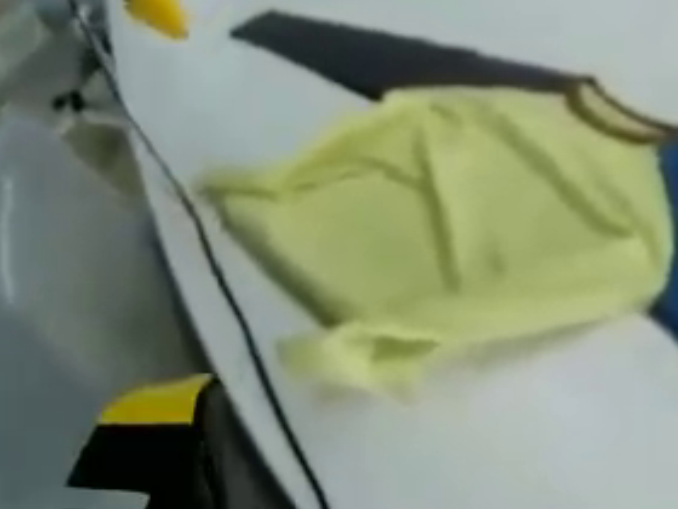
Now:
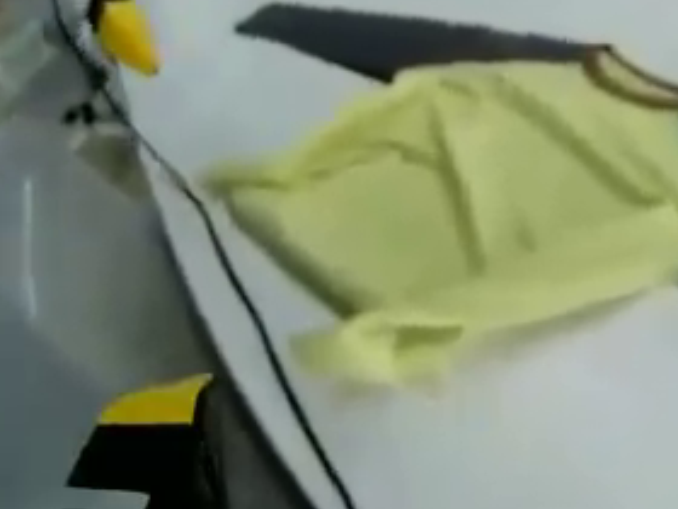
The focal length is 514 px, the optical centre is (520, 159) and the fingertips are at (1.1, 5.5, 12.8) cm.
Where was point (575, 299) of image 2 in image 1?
[543, 321]
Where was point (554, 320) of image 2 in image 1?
[523, 339]
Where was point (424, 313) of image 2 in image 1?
[401, 326]
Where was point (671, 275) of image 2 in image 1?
[635, 303]
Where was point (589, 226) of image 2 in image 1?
[560, 254]
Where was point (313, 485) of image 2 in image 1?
[291, 483]
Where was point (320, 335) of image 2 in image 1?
[303, 342]
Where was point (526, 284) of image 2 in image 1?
[497, 305]
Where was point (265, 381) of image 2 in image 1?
[249, 383]
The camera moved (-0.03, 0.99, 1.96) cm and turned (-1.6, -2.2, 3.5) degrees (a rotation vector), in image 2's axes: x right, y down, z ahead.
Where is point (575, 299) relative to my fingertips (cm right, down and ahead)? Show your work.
Same point in image 1: (543, 321)
Lens distortion: small
Corrected for the turn = (543, 321) rotated by (1.6, 2.2, -3.5) degrees = (572, 304)
Parallax in y = 304 − 299 = 5 px, too small to triangulate
Depth ≈ 28.9 cm
Right of the camera ≈ 3.2 cm
Down from the camera ≈ 8.1 cm
From the fingertips = (right, down, depth) − fingertips = (3.2, 8.1, 28.9) − (1.1, 5.5, 12.8) = (2.1, 2.6, 16.1) cm
Between the fingers? no
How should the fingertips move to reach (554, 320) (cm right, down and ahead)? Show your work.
Same point in image 1: (523, 339)
Lens distortion: small
Corrected for the turn = (523, 339) rotated by (1.6, 2.2, -3.5) degrees = (553, 322)
Parallax in y = 322 − 320 = 2 px, too small to triangulate
Depth ≈ 29.3 cm
Right of the camera ≈ 2.0 cm
Down from the camera ≈ 9.5 cm
From the fingertips = (right, down, depth) − fingertips = (2.0, 9.5, 29.3) − (1.1, 5.5, 12.8) = (0.9, 4.0, 16.5) cm
Between the fingers? no
